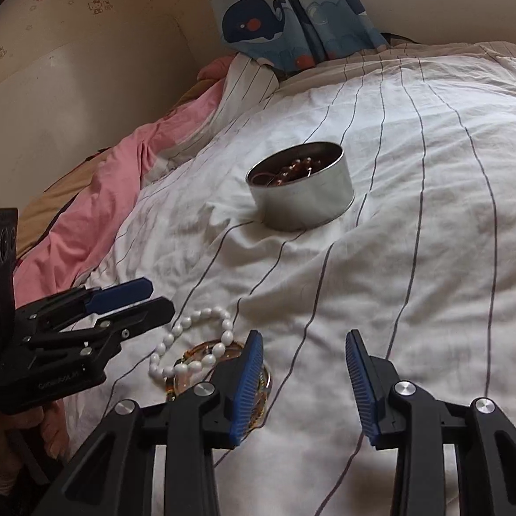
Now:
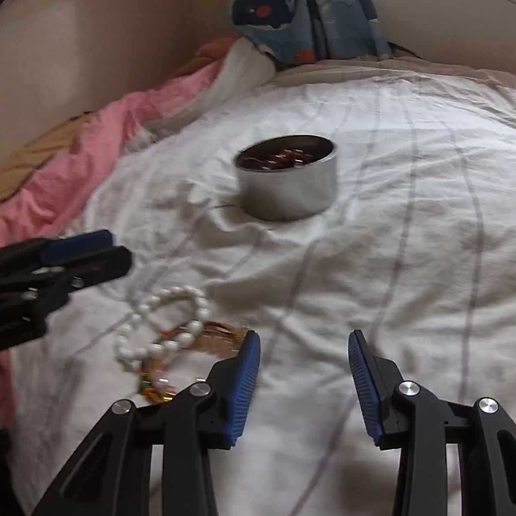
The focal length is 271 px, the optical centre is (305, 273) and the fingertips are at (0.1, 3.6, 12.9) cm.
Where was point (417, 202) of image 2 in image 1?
[428, 192]
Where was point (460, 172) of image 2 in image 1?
[470, 153]
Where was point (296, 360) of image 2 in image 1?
[322, 363]
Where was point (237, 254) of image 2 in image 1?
[261, 269]
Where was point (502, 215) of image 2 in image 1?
out of view
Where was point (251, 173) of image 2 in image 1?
[264, 189]
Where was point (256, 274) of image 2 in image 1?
[278, 286]
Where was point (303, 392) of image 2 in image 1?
[330, 394]
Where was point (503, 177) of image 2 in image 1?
[514, 151]
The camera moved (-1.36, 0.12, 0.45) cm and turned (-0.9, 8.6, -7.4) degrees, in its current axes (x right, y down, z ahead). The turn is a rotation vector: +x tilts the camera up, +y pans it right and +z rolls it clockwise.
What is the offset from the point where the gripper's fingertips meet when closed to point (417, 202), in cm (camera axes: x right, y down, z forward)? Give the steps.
Same point in image 1: (428, 192)
Lens distortion: too large to triangulate
Estimated depth ~ 18.6 cm
Right of the camera ~ 8.4 cm
Down from the camera ~ -5.3 cm
From the fingertips = (right, down, depth) - fingertips = (8.4, -5.3, 18.6) - (0.1, 3.6, 12.9) = (8.3, -8.9, 5.7) cm
Between the fingers? no
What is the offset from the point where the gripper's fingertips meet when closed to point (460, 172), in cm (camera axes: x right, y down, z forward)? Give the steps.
Same point in image 1: (470, 153)
Lens distortion: too large to triangulate
Estimated depth ~ 22.0 cm
Right of the camera ~ 15.3 cm
Down from the camera ~ -9.9 cm
From the fingertips = (right, down, depth) - fingertips = (15.3, -9.9, 22.0) - (0.1, 3.6, 12.9) = (15.2, -13.5, 9.1) cm
Between the fingers? no
